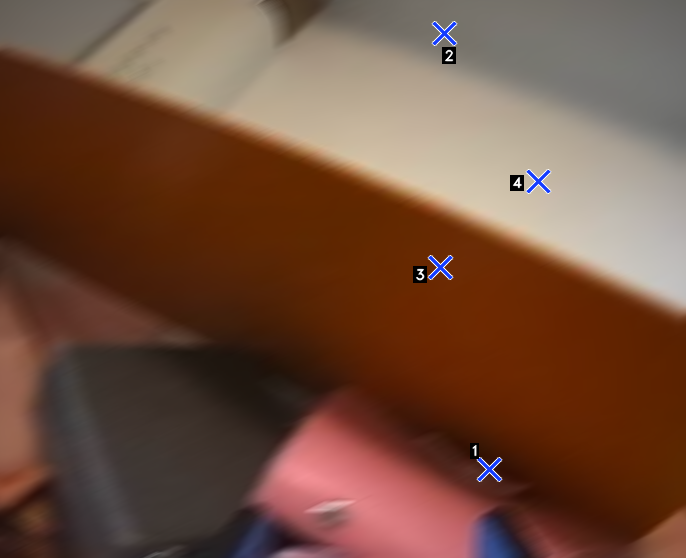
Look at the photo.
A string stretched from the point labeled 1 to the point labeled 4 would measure 5.5 inches.
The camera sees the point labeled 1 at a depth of 9.3 inches.
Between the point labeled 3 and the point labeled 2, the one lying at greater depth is the point labeled 2.
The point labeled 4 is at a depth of 12.7 inches.
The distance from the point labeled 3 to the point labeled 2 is 9.4 inches.
